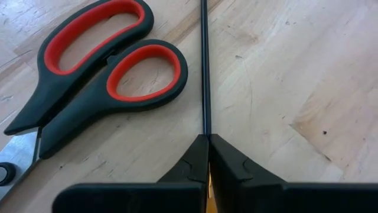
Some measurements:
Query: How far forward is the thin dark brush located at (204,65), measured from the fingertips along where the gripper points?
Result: ~2.2 centimeters
